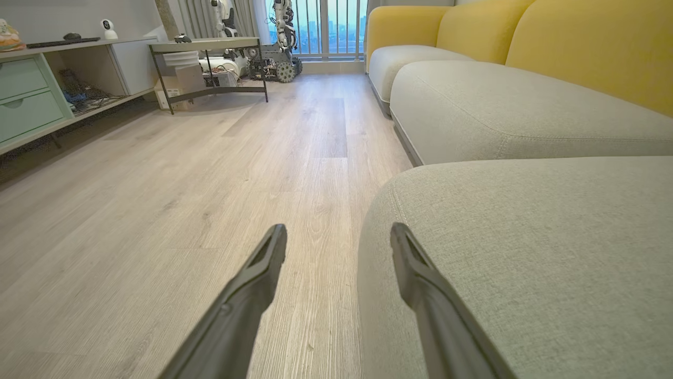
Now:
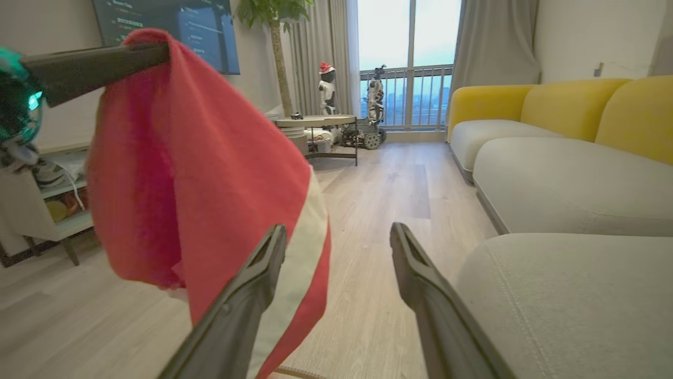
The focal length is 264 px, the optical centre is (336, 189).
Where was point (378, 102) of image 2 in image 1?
[288, 23]
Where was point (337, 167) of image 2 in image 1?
[244, 104]
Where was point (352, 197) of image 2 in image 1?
[261, 138]
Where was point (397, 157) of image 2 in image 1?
[314, 91]
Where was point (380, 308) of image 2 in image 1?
[287, 269]
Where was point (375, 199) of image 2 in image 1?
[287, 139]
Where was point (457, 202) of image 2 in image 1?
[374, 136]
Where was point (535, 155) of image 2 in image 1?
[449, 78]
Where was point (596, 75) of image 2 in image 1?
out of view
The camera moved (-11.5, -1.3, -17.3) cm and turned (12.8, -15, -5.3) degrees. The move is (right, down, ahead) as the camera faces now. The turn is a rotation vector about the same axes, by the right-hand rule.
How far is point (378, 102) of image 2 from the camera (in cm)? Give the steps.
In image 1: (288, 23)
Lens distortion: small
Corrected for the turn = (288, 23) rotated by (-12.8, 15, 5.3) degrees = (370, 97)
Parallax in x = 370 - 378 = -8 px, too small to triangulate
Estimated depth ≈ 335.1 cm
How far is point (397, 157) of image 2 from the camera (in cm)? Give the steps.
In image 1: (314, 91)
Lens distortion: small
Corrected for the turn = (314, 91) rotated by (-12.8, 15, 5.3) degrees = (389, 155)
Parallax in x = 389 - 397 = -8 px, too small to triangulate
Estimated depth ≈ 277.6 cm
